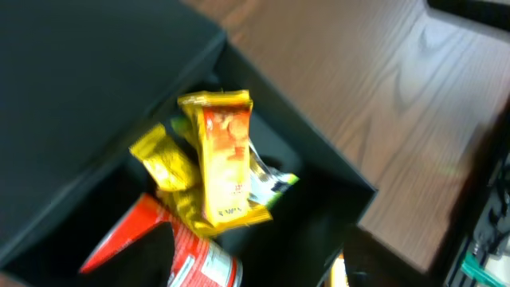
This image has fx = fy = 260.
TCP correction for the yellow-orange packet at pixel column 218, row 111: 29 millimeters to the left, then 6 millimeters up
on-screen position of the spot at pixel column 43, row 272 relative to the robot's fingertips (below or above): below
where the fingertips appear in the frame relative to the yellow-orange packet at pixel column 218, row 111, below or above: below
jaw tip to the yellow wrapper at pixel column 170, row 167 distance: 127 millimeters
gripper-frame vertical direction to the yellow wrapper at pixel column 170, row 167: down
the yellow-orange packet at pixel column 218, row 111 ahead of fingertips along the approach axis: 121 millimeters
